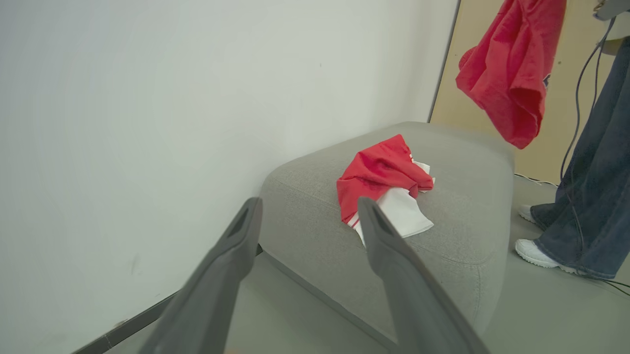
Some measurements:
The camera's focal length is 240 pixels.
Input: farther from camera: the spot at pixel (282, 250) or the seat at (467, 231)? Answer in JSON.
Output: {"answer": "spot at pixel (282, 250)"}
Input: what's the real distance the seat at (467, 231) to the spot at pixel (426, 58)
Give it in cm. Answer in JSON.
Output: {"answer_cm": 123.0}
Input: Tell me how far it is between the spot at pixel (568, 287) and the spot at pixel (415, 224). Give it in cm. Answer in JSON.
Output: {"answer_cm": 73.0}
Input: Would you say the spot at pixel (415, 224) or the spot at pixel (426, 58) is farther from the camera? Answer in JSON.
Output: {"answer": "spot at pixel (426, 58)"}
Input: Please estimate how far the spot at pixel (486, 203) lies from the spot at pixel (241, 93). Give it in cm. Answer in JSON.
Output: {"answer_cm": 57.0}
Input: camera to the spot at pixel (241, 93) distance pls
Give it in cm. Answer in JSON.
Output: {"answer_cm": 53.4}
Input: What's the 3D distance the spot at pixel (282, 250) to the spot at pixel (565, 97) in cm? Answer in JSON.
Output: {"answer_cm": 175.9}
